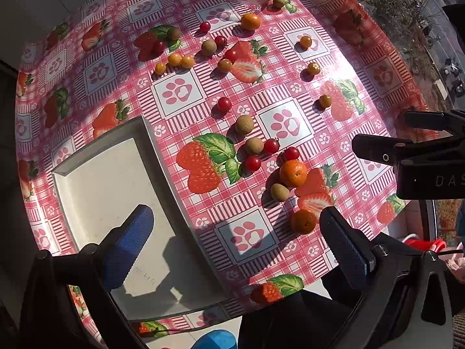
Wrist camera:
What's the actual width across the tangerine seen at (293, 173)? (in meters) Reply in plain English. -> Something like 0.039 m.
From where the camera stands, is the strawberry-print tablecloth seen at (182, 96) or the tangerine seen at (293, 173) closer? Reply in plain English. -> The tangerine, I think.
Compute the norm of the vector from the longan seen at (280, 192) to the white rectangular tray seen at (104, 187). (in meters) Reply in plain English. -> Just about 0.275 m.
